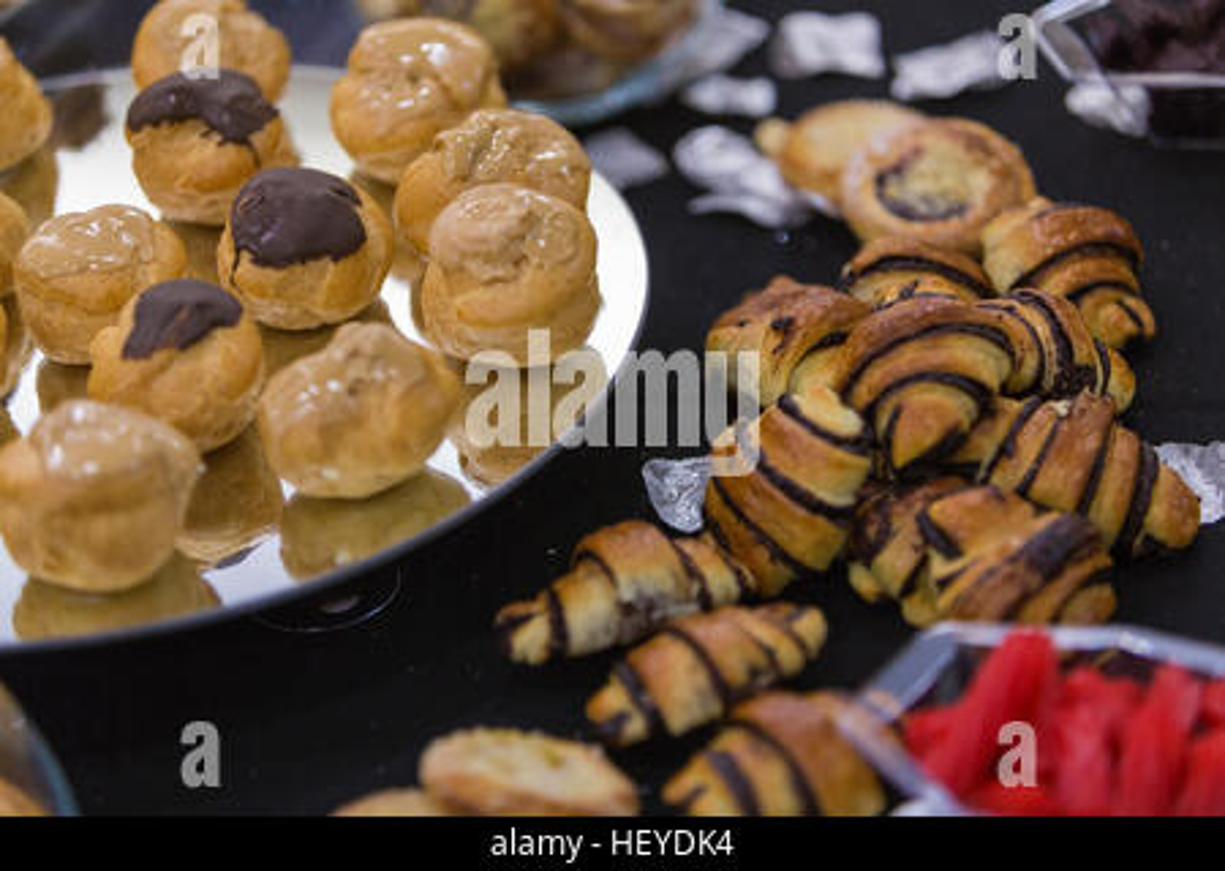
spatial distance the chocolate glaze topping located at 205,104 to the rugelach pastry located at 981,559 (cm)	26.9
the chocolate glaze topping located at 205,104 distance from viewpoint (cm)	68.3
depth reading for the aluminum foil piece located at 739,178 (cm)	80.1
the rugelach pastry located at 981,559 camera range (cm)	59.2
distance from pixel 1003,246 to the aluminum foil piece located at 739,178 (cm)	12.8
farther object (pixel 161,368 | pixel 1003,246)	pixel 1003,246
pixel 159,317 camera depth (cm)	60.7
